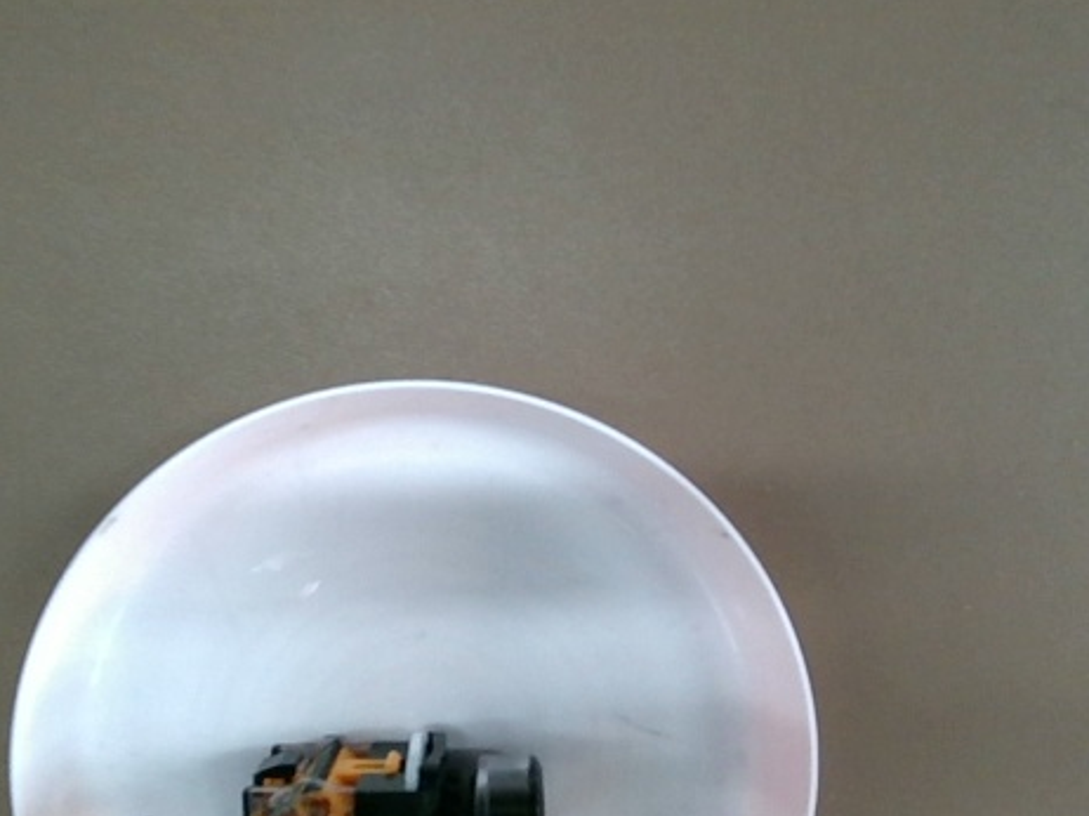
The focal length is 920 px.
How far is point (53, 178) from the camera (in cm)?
20.6
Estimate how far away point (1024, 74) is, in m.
0.21
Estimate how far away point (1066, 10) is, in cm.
21.0
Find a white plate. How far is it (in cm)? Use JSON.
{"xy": [401, 555], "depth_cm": 22.0}
